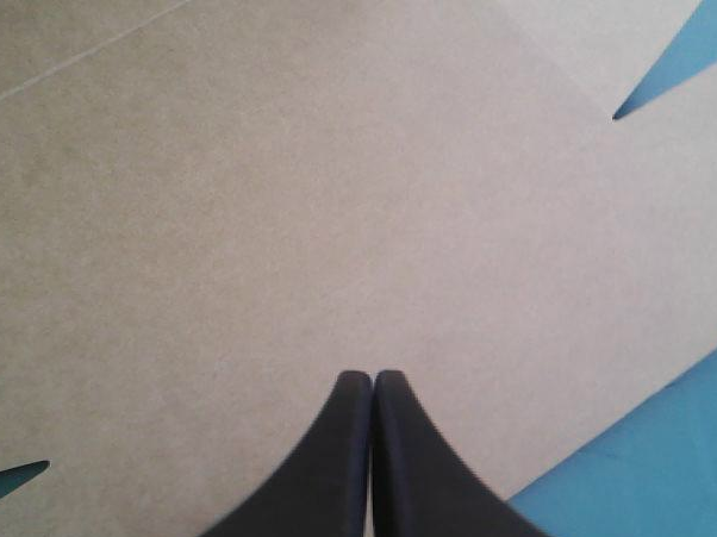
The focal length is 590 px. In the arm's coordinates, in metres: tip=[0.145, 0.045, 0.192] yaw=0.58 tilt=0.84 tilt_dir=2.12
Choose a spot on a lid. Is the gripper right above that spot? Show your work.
Lid: pixel (284, 213)
Going straight down, the gripper lands at: (355, 482)
Gap right in the picture ≈ -0.036 m
Gap up in the picture ≈ 0.115 m
Picture right, in the arm's axes = (cos(yaw), sin(yaw)) = (cos(0.58), sin(0.58)) = (0.836, 0.548)
Picture up, in the arm's axes = (-sin(yaw), cos(yaw)) = (-0.548, 0.836)
Move = gap right × picture right + gap up × picture up = -0.036 × (0.836, 0.548) + 0.115 × (-0.548, 0.836) = (-0.093, 0.076) m
Goal = tip + move = (0.145, 0.045) + (-0.093, 0.076) = (0.052, 0.121) m
Distance to move = √((-0.093)² + 0.076²) = 0.120 m
Lined up (within 0.02 m)? 0.120 ≥ 0.02, so no
